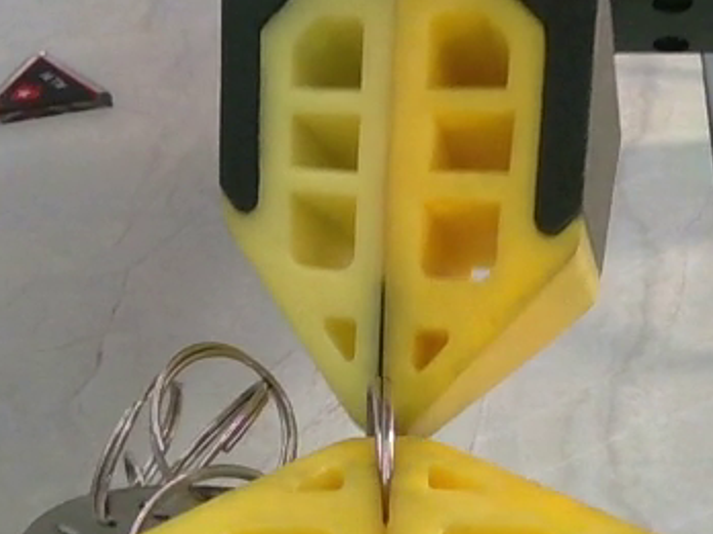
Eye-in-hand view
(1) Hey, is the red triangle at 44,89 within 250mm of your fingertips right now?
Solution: No.
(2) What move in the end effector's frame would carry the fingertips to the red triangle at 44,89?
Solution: 181mm to the left, 72mm down, 342mm forward.
